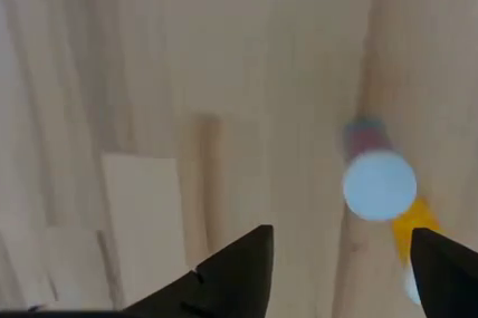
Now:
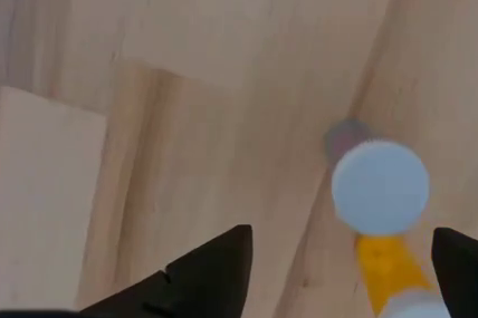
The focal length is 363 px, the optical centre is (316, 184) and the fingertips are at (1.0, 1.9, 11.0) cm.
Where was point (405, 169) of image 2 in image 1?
[394, 171]
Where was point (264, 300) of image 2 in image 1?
[325, 264]
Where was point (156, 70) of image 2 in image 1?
[201, 115]
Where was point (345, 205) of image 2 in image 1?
[356, 205]
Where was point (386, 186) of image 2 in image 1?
[383, 186]
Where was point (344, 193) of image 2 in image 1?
[352, 195]
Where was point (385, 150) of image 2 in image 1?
[376, 160]
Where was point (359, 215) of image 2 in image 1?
[365, 208]
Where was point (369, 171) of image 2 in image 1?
[367, 178]
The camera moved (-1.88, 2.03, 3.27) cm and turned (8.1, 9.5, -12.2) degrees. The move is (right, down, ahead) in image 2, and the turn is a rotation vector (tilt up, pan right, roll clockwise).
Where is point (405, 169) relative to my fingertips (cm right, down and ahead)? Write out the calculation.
Match in image 1: (394, 171)
Lens distortion: small
Without the rotation = (394, 171) rotated by (-8.1, -9.5, 12.2) degrees = (329, 232)
Disparity in x = 329 − 405 = -76 px
Pixels from centre = 329 − 316 = 13 px
Depth = (focal length × move right − pixels from centre × move ahead) ÷ disparity = (363 × (-1.88) − 13 × 3.27) ÷ (-76) = (-682.44 − 42.51) ÷ (-76) = -724.95 ÷ (-76) = 9.5 cm
Right of the camera = (x − centre x) × depth ÷ focal length = (405 − 316) × 9.5 ÷ 363 = 2.3 cm
Down from the camera = (y − centre y) × depth ÷ focal length = (169 − 184) × 9.5 ÷ 363 = -0.4 cm
Offset = (right, down, depth) − fingertips = (2.3, -0.4, 9.5) − (1.0, 1.9, 11.0) = (1.3, -2.3, -1.5) cm
Between the fingers? no
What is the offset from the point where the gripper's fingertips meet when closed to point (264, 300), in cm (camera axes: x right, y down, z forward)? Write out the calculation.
Match in image 1: (325, 264)
Lens distortion: small
Without the rotation = (325, 264) rotated by (-8.1, -9.5, 12.2) degrees = (240, 315)
Disparity in x = 240 − 264 = -24 px
Pixels from centre = 240 − 316 = -76 px
Depth = (focal length × move right − pixels from centre × move ahead) ÷ disparity = (363 × (-1.88) − (-76) × 3.27) ÷ (-24) = (-682.44 − (-248.52)) ÷ (-24) = -433.92 ÷ (-24) = 18.1 cm
Right of the camera = (x − centre x) × depth ÷ focal length = (264 − 316) × 18.1 ÷ 363 = -2.6 cm
Down from the camera = (y − centre y) × depth ÷ focal length = (300 − 184) × 18.1 ÷ 363 = 5.8 cm
Offset = (right, down, depth) − fingertips = (-2.6, 5.8, 18.1) − (1.0, 1.9, 11.0) = (-3.6, 3.9, 7.1) cm
Between the fingers? no
